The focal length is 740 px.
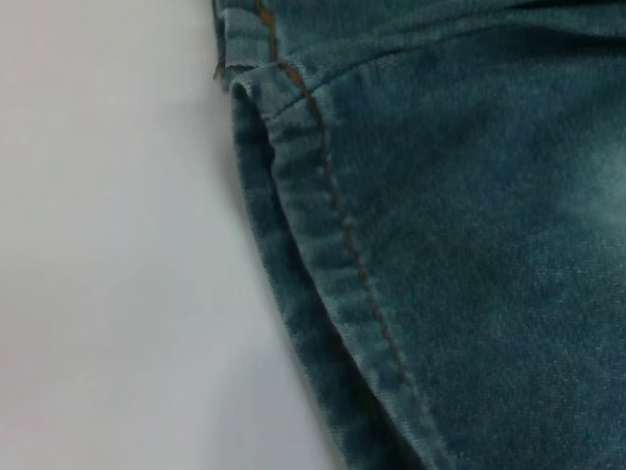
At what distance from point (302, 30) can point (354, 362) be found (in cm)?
11.9

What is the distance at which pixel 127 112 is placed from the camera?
0.268m

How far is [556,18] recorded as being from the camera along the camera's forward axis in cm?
24.4

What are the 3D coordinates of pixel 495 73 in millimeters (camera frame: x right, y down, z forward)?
(62, -55, 252)

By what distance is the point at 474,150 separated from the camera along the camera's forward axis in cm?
25.1

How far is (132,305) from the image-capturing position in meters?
0.256

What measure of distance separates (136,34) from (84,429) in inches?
5.54

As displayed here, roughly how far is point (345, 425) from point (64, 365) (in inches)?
3.83

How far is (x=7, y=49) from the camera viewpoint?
0.895ft

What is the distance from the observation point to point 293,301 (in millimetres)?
258

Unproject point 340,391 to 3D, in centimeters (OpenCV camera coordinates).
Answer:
(1.0, 5.4, 25.2)

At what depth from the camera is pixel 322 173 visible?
0.256 metres

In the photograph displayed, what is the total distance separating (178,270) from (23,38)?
103 millimetres

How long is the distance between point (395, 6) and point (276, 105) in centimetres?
5.6

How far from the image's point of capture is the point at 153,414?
0.250 meters

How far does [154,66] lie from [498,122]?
0.124m

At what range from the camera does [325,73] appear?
24.5cm

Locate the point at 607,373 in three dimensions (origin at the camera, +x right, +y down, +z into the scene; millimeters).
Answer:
(96, 45, 240)
